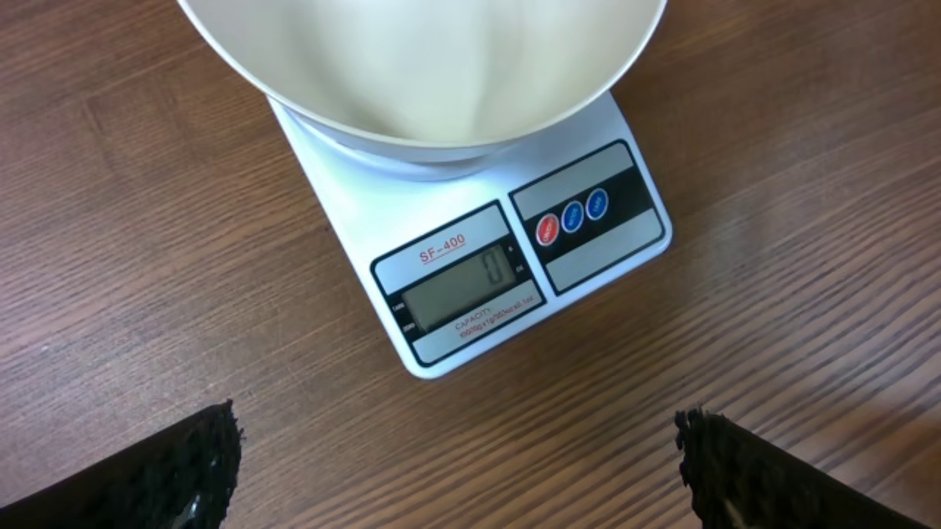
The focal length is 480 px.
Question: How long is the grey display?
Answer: ~5.1 cm

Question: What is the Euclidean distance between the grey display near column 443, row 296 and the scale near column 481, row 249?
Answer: ~2.8 cm

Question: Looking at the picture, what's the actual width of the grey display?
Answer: ~2.1 cm

